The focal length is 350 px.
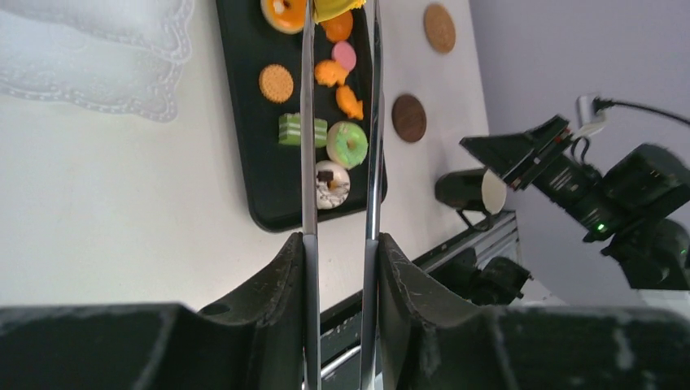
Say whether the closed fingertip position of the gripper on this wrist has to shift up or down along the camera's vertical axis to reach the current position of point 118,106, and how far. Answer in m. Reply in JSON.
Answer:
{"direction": "up", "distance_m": 0.110}

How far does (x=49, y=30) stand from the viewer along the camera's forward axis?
0.325m

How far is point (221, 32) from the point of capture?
1.372 ft

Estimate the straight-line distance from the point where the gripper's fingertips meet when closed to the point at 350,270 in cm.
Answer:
42.0

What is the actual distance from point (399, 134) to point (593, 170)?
11.78 inches

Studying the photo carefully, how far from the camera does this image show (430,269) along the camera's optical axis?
669 mm

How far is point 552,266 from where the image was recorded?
858 millimetres

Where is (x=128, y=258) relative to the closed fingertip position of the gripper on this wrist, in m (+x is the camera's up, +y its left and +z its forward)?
(-0.048, 0.229, 0.218)

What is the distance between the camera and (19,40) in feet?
1.028

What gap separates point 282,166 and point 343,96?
0.149 metres

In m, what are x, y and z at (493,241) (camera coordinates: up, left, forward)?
(-0.107, -0.346, 0.821)

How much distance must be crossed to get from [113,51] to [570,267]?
0.955 meters

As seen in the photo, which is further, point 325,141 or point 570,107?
point 570,107

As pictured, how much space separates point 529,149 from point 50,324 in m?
0.475

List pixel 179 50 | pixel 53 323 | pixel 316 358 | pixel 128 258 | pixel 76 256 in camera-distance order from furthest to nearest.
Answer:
pixel 128 258 → pixel 76 256 → pixel 179 50 → pixel 316 358 → pixel 53 323

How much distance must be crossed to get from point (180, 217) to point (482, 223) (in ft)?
2.095

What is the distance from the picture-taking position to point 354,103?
548 millimetres

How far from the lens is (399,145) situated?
631 millimetres

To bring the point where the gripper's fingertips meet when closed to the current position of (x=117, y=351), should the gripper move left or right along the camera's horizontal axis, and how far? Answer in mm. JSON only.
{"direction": "left", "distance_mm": 20}

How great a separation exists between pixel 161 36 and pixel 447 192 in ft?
1.719

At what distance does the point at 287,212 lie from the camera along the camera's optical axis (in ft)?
1.597

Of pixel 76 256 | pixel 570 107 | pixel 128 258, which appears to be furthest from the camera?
pixel 570 107

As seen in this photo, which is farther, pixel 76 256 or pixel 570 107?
pixel 570 107

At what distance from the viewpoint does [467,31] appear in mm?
777

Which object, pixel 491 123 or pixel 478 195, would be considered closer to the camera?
pixel 478 195

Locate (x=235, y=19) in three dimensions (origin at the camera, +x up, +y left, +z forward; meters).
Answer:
(0.226, 0.142, 0.444)

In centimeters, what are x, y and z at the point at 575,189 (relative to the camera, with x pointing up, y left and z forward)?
(0.8, -28.3, 42.9)
